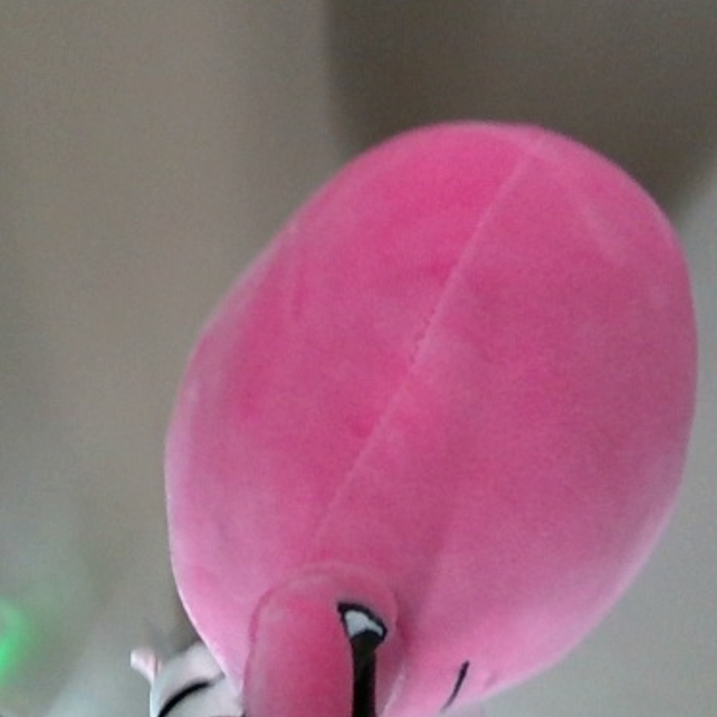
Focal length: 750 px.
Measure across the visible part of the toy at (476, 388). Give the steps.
Actual size ≈ 14.9 cm
Endpoints: (214, 651), (657, 208)
Size in the image = √((657 − 214)² + (651 − 208)²) = 626 px
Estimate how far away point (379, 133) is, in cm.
28.9
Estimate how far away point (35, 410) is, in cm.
51.1
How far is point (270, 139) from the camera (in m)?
0.308
